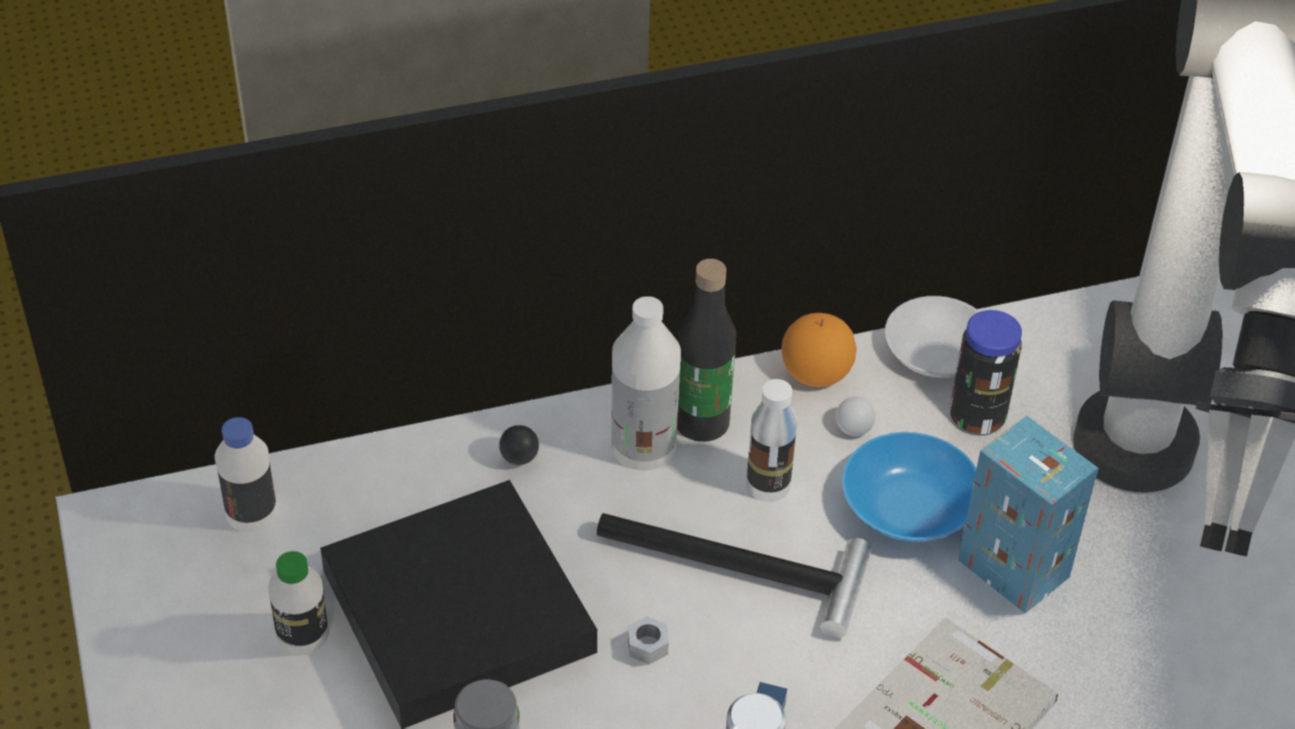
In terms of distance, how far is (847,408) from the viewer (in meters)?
2.369

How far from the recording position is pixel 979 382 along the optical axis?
233.7 centimetres

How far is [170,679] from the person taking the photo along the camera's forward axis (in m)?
2.161

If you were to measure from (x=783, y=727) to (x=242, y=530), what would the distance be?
638 millimetres

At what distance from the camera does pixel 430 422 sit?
239.6cm

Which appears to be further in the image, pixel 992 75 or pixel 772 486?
pixel 992 75

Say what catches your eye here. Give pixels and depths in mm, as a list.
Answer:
- bottle (771,443): 2261 mm

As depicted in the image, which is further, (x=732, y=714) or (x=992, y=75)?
(x=992, y=75)

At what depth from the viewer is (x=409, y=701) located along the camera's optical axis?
210.1cm

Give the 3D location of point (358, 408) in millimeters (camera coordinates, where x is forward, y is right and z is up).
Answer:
(2870, -374, -57)

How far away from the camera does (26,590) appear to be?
321.6 centimetres

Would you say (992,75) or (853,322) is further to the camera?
(853,322)

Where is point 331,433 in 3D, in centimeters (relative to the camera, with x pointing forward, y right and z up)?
(288.9, -41.2, -9.0)

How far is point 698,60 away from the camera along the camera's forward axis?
4069 mm

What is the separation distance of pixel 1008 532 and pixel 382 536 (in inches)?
24.63

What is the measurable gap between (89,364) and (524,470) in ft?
2.110

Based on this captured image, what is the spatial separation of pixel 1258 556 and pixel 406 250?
106.2 cm

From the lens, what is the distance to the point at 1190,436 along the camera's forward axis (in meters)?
2.358
